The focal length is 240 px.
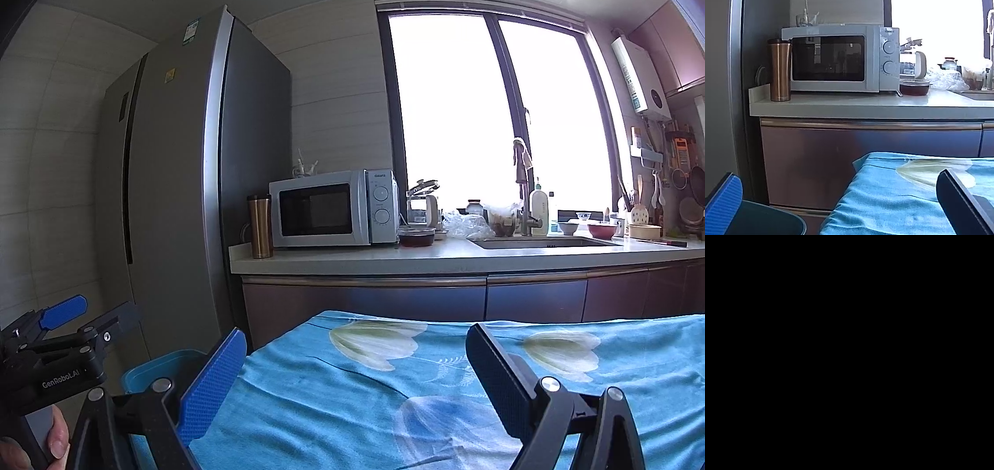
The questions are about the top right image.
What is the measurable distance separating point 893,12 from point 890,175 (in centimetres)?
111.0

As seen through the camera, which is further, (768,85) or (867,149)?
(768,85)

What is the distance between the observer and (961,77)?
1143 millimetres

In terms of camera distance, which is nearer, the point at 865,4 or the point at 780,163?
the point at 780,163

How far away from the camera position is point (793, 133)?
2.379 ft

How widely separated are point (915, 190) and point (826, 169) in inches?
16.14

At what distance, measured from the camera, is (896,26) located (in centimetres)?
128.9

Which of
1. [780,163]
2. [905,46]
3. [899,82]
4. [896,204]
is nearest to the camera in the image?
[896,204]

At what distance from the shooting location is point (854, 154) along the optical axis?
731 mm

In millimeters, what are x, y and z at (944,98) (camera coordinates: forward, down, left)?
(838, -66, -348)

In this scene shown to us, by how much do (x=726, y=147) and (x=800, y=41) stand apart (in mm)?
471

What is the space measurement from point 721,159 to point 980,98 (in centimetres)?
112.5

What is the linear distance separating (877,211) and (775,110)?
48.9 cm

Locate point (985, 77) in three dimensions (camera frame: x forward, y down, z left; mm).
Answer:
(1114, -198, -716)

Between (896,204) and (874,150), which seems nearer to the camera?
(896,204)

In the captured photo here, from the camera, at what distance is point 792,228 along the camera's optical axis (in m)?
0.39

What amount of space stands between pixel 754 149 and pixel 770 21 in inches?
19.99

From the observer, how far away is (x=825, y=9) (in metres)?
1.16

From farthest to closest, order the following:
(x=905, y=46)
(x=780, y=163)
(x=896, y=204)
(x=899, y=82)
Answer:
(x=905, y=46) → (x=899, y=82) → (x=780, y=163) → (x=896, y=204)

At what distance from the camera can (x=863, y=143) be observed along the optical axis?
722 millimetres

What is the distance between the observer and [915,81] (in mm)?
986

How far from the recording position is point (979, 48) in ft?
4.24

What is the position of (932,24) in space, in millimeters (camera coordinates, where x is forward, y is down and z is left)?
(1276, -536, -492)
